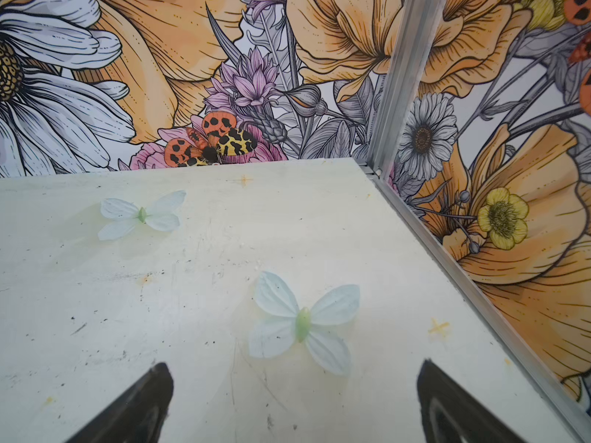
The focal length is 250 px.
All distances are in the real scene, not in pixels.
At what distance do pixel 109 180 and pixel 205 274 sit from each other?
234 millimetres

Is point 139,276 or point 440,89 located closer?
point 139,276

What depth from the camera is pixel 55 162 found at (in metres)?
0.38

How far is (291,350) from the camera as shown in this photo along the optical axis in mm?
199

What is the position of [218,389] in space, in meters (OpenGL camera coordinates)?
(-0.056, -0.115, -0.176)

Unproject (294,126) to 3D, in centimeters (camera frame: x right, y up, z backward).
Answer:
(-0.2, 14.9, -42.9)

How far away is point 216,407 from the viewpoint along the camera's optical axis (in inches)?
6.62

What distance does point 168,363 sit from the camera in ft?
0.61

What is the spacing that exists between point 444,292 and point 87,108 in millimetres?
498

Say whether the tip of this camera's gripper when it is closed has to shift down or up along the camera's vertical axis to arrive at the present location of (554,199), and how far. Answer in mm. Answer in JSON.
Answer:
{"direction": "up", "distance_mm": 73}

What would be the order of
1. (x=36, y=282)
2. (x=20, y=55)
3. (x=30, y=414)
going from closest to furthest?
(x=30, y=414)
(x=36, y=282)
(x=20, y=55)

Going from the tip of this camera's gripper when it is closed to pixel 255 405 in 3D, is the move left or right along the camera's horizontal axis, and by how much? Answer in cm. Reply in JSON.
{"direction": "left", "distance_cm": 2.7}

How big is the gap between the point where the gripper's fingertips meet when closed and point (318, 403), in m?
0.11

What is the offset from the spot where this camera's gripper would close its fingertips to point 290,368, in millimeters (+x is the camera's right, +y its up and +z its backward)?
(-2, -53, -97)

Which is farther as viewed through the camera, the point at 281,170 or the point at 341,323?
the point at 281,170

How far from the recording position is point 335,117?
435 millimetres

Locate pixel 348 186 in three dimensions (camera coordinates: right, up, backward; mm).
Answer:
(81, 49, -382)

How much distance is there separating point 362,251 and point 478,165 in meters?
0.17

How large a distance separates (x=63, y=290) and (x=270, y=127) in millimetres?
331

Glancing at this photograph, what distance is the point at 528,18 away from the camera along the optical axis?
0.24 m

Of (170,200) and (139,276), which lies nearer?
(139,276)

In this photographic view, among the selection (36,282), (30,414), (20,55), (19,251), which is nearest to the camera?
(30,414)

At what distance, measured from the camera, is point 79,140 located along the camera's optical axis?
0.37 meters

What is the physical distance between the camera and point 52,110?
1.119 feet

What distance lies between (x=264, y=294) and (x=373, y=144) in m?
0.35

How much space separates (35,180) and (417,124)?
567 millimetres

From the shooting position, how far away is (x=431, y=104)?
0.37 m
